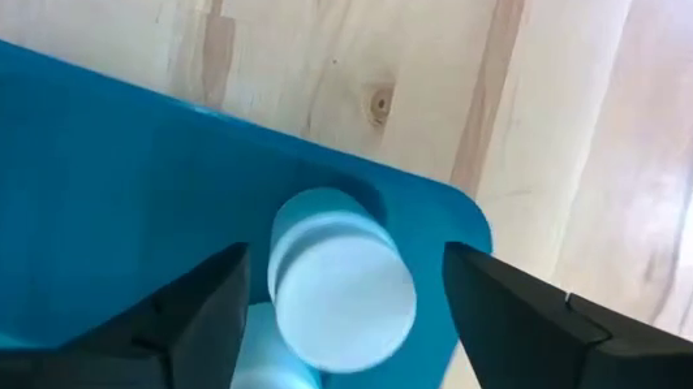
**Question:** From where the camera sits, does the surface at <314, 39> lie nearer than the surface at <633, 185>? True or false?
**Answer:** true

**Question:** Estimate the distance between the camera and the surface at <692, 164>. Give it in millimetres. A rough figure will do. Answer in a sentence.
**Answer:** That's 196 millimetres.

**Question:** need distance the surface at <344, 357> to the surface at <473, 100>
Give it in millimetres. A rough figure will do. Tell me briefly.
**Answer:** Close to 117 millimetres.

